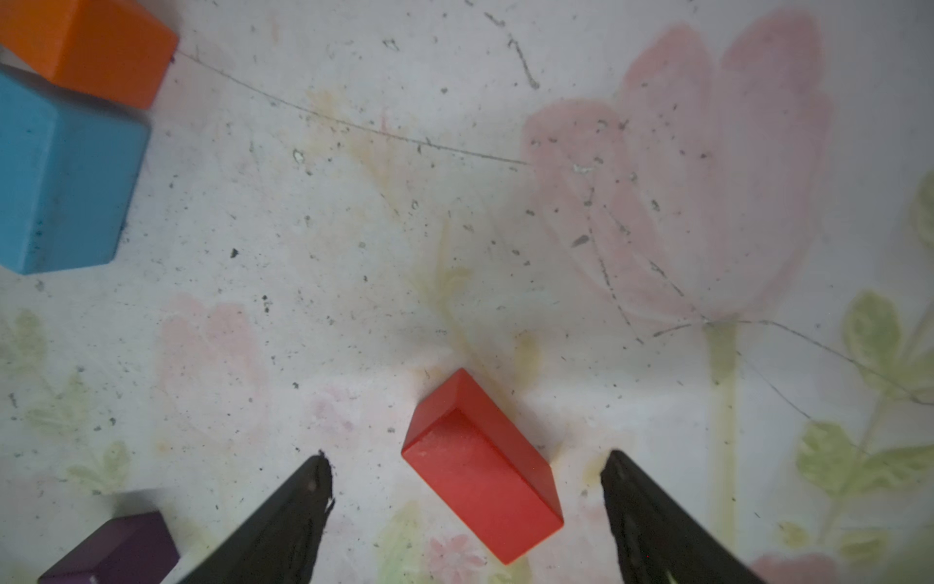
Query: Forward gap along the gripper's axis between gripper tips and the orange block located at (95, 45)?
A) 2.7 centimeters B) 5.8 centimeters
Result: B) 5.8 centimeters
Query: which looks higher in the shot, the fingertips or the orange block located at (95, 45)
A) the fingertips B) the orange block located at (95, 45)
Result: B) the orange block located at (95, 45)
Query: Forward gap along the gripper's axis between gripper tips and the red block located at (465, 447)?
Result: 1.6 centimeters.
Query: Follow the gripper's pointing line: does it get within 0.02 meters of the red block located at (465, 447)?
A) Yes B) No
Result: A) Yes
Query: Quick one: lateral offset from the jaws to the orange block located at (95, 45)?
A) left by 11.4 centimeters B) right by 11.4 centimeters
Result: A) left by 11.4 centimeters
